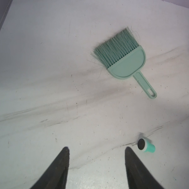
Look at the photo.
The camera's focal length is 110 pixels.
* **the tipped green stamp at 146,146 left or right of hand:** right
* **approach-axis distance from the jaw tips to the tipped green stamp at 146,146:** 9.6 centimetres
